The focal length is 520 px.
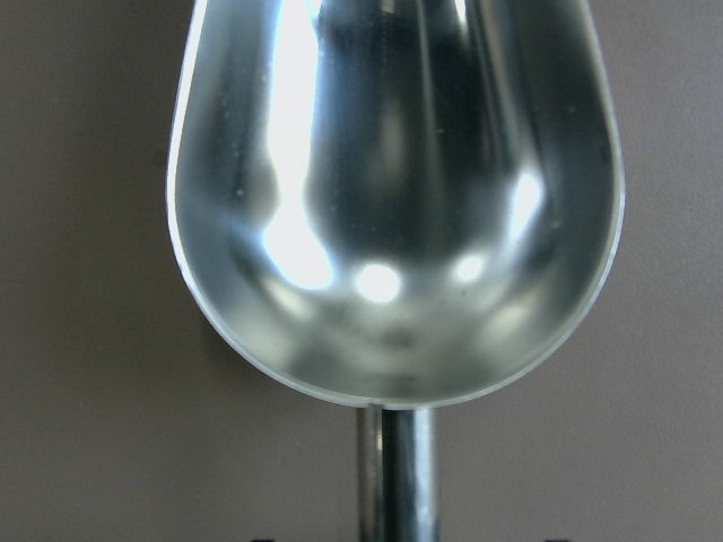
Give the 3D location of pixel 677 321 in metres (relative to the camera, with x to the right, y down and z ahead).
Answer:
(0.094, 0.016, 0.156)

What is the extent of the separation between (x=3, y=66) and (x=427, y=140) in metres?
0.125

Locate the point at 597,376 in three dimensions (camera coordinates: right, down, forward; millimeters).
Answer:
(71, 33, 159)

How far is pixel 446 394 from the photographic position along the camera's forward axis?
0.424ft

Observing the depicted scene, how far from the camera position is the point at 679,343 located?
157 millimetres

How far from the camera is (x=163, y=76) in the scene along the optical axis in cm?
15.1

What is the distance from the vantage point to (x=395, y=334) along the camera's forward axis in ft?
0.459

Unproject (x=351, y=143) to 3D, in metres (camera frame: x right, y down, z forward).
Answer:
(-0.003, -0.035, 0.145)

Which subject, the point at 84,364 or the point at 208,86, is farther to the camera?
the point at 84,364

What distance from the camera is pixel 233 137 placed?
0.447ft

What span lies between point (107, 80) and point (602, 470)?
0.190 m

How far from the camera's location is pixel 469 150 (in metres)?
0.145

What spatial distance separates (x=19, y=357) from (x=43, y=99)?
0.258 feet

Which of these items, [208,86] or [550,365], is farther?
[550,365]

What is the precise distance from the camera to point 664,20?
147 mm

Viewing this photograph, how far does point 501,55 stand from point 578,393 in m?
0.102

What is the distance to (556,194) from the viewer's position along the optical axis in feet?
0.472

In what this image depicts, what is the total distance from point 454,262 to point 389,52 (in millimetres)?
61

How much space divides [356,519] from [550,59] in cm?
14.8

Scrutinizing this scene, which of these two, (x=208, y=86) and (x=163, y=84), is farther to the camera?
(x=163, y=84)

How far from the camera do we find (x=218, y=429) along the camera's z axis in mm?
163
